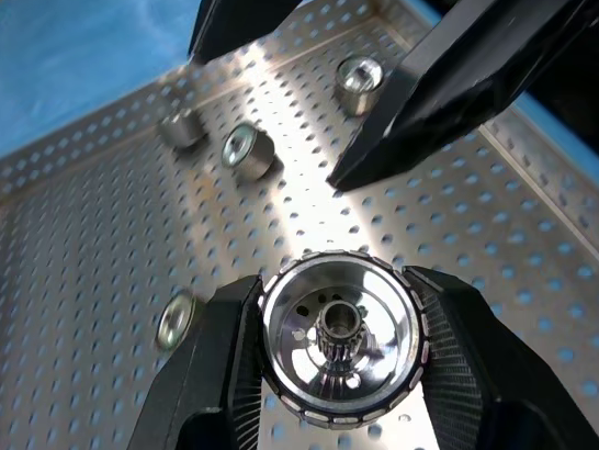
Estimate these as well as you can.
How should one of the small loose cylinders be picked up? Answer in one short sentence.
Grip it gently but firmly around its sides so it doesn't slip or roll away.
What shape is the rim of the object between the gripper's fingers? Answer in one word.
Round
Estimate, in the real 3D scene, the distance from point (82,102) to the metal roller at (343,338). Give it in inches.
18 in
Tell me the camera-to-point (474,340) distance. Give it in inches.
3 in
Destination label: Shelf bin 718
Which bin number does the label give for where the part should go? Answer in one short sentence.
The part should go in shelf bin 718.
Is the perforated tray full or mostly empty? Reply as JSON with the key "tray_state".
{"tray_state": "mostly empty"}
